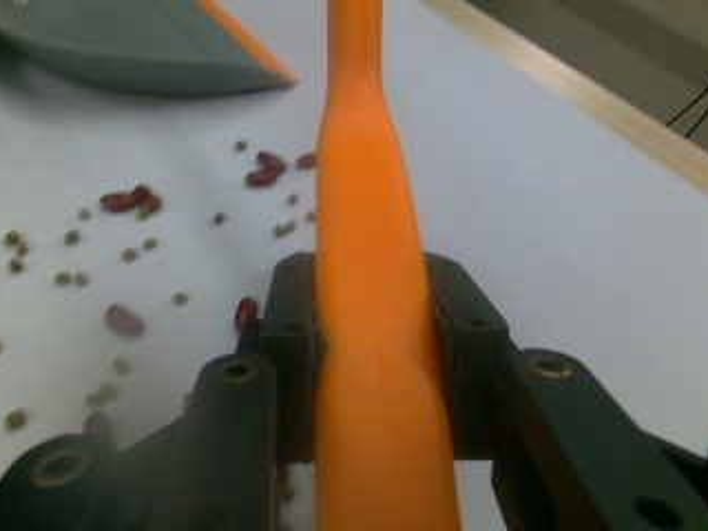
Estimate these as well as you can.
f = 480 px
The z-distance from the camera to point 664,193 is 0.290 m.
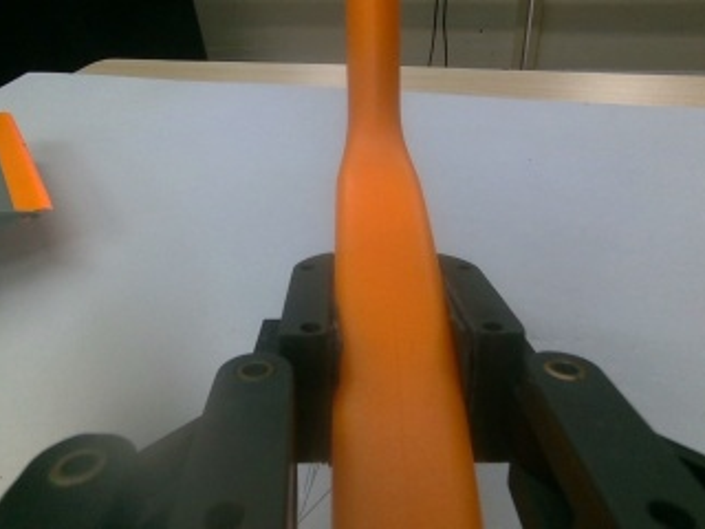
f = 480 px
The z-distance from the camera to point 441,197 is 0.279 m.
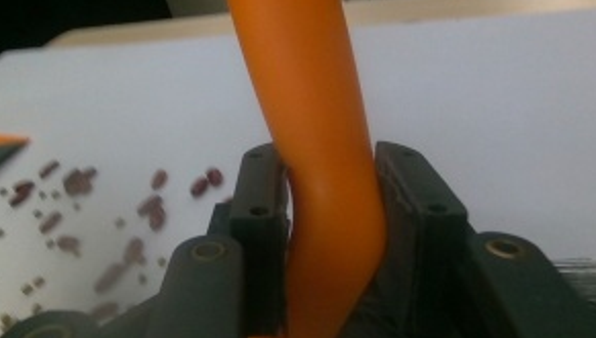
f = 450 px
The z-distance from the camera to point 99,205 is 0.287 m.
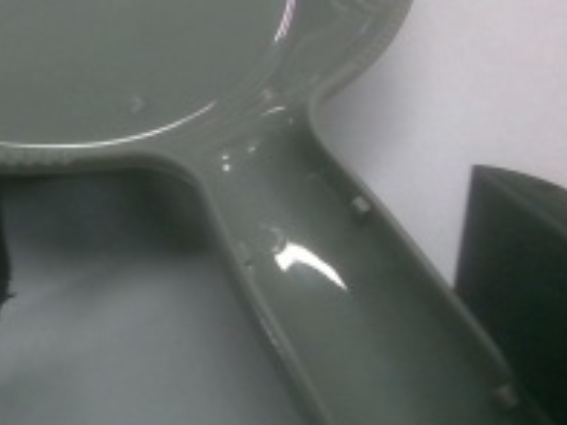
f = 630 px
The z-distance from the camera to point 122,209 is 0.133 m.
